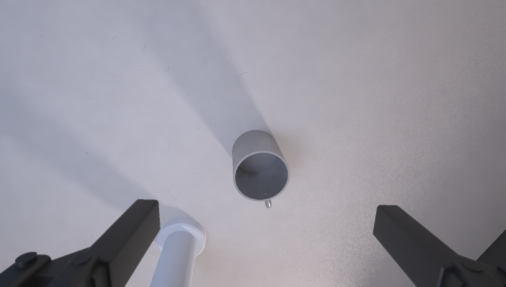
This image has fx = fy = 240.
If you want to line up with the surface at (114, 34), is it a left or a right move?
left

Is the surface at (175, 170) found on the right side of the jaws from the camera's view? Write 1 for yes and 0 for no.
0

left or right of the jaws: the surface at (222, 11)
left

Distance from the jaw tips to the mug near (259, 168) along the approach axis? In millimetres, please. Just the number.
315

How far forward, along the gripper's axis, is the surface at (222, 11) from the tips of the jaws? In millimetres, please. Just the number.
280

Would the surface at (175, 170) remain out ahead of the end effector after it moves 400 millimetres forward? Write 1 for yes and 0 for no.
0

